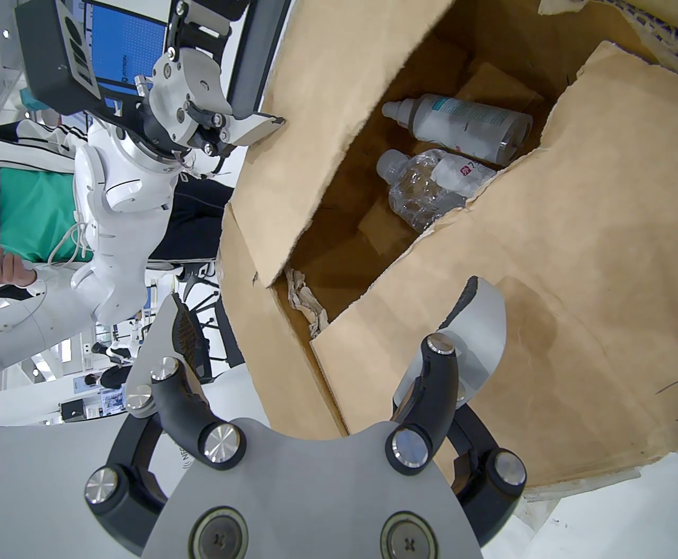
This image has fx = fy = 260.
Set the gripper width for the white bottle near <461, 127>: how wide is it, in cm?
4.0 centimeters.
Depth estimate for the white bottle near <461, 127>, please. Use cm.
20.2 centimeters.
